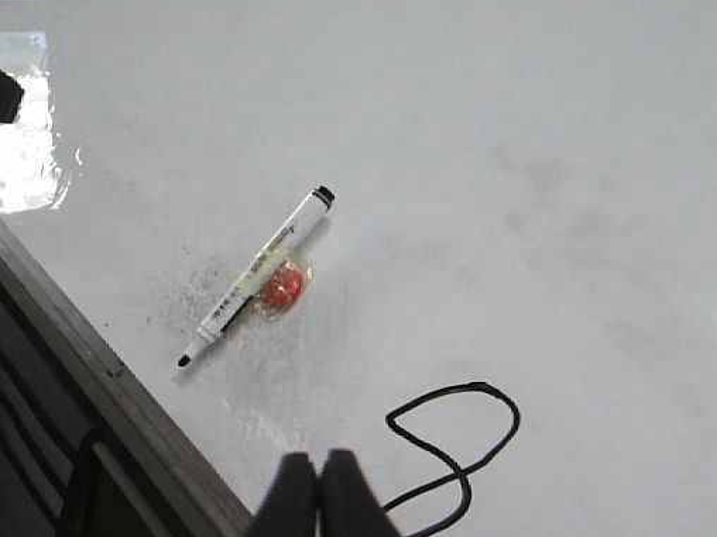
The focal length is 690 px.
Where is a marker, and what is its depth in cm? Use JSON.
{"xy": [311, 210], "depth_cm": 43.6}
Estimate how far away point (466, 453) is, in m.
0.339
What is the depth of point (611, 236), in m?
0.360
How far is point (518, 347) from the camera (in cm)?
35.3
